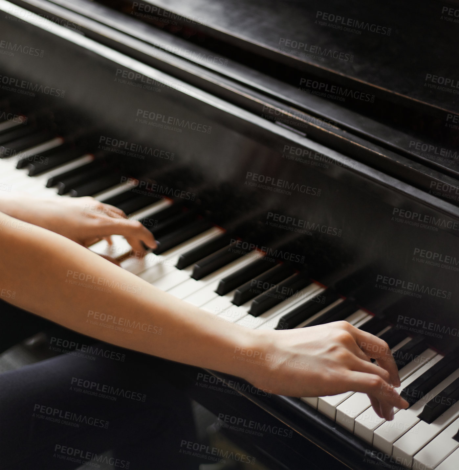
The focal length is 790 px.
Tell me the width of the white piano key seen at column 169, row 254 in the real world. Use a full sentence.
The real width of the white piano key seen at column 169, row 254 is roughly 2.7 centimeters.

